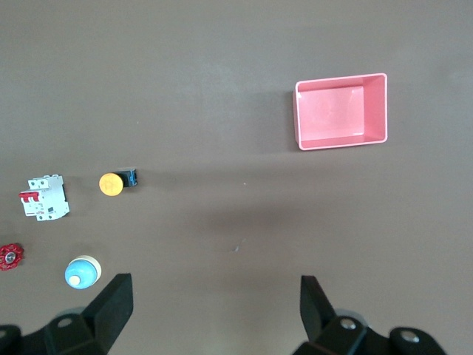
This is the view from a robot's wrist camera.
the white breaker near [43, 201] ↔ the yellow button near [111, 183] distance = 5.4 in.
